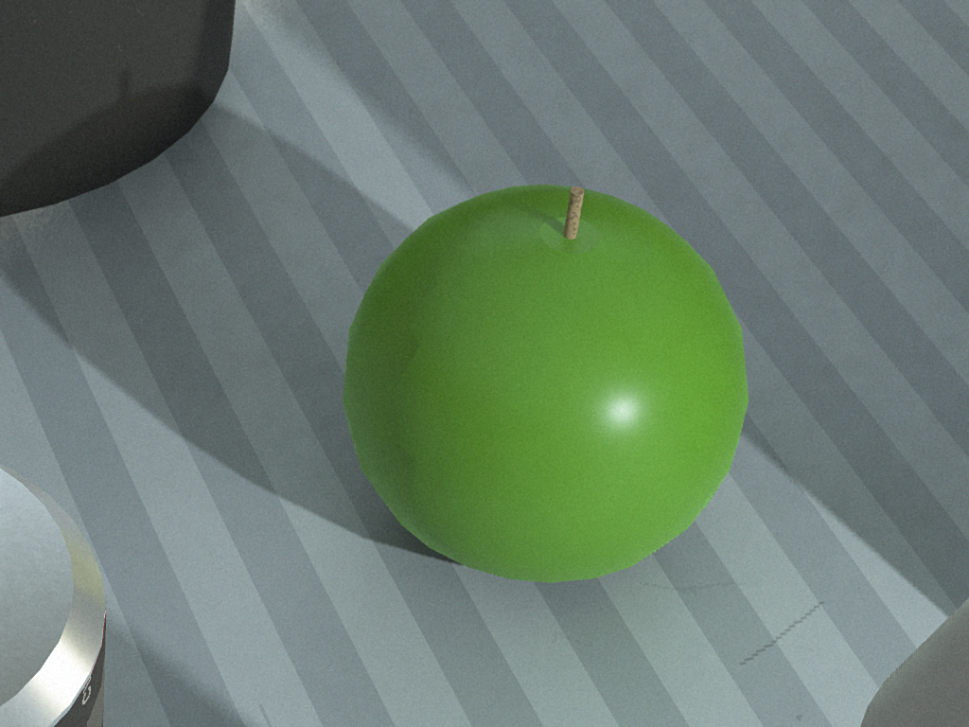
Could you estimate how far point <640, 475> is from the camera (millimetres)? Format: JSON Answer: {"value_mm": 471}
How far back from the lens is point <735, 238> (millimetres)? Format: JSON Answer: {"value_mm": 606}
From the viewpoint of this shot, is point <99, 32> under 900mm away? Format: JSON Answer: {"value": true}
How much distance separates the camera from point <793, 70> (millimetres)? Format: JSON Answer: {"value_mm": 664}
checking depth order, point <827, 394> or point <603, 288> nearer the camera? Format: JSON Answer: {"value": "point <603, 288>"}
